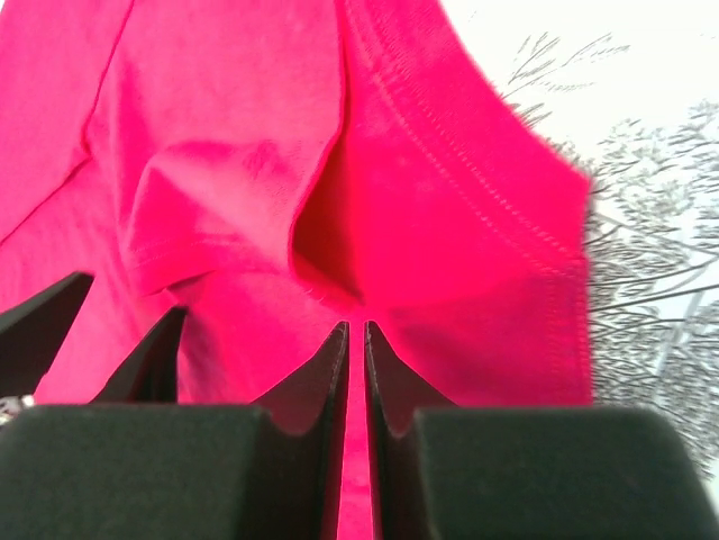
How far away from the viewer does the red shirt @ (226, 135) sit? -> 19.2 centimetres
I want to know how far point (3, 233) is from the camera. -> 40.3 centimetres
Tell me whether point (92, 82) is closer to the camera than point (657, 119). Write 1 for yes and 0 for no. -> 0
